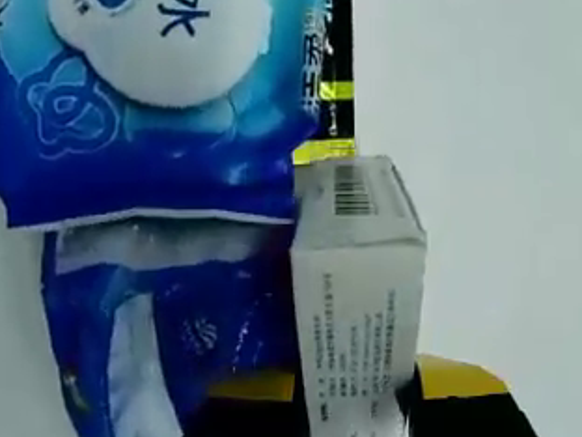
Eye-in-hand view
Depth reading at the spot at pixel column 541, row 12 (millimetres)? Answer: 146 mm
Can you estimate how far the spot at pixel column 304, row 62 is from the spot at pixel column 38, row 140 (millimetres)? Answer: 86 mm
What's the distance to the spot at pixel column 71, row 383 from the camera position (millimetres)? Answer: 107 mm
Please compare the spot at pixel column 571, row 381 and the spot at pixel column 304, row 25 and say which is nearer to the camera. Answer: The spot at pixel column 304, row 25
